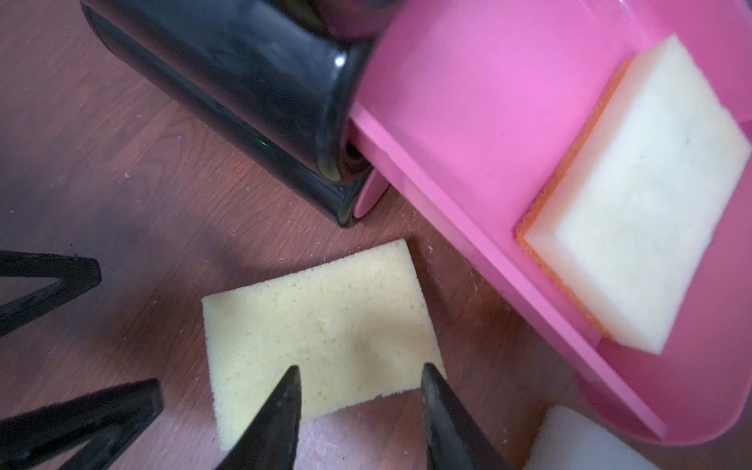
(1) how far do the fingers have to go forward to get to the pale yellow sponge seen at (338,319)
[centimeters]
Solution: The forward distance from the fingertips along the tool axis to the pale yellow sponge seen at (338,319) is 4.2cm.
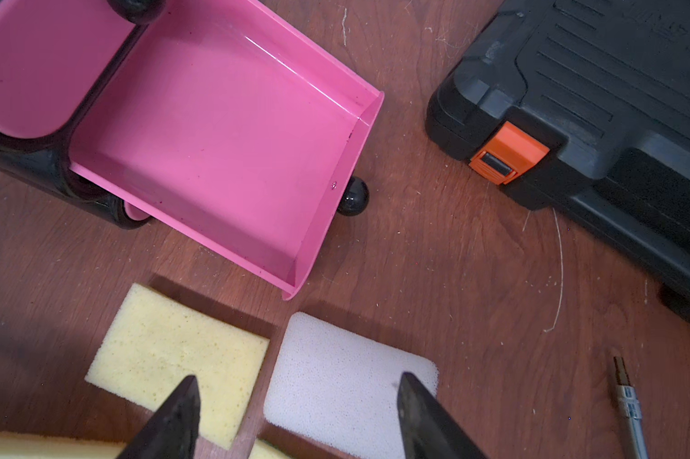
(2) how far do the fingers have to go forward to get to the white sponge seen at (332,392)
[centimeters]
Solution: The forward distance from the fingertips along the tool axis to the white sponge seen at (332,392) is 7.9cm.
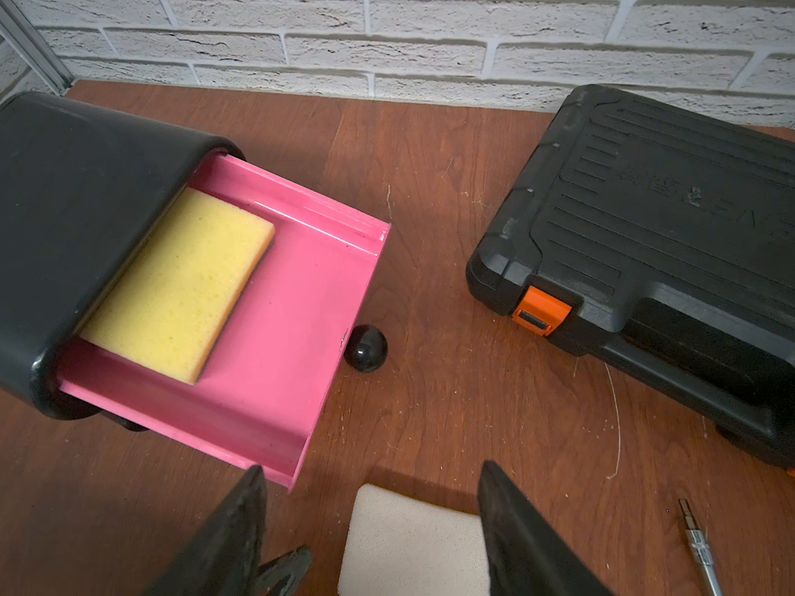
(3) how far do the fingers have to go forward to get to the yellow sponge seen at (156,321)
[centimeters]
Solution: The forward distance from the fingertips along the tool axis to the yellow sponge seen at (156,321) is 11.5cm.
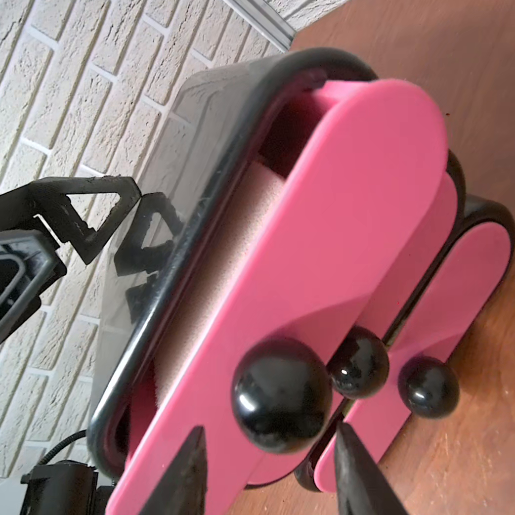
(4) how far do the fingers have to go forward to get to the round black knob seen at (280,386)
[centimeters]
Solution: The forward distance from the fingertips along the tool axis to the round black knob seen at (280,386) is 0.9cm.
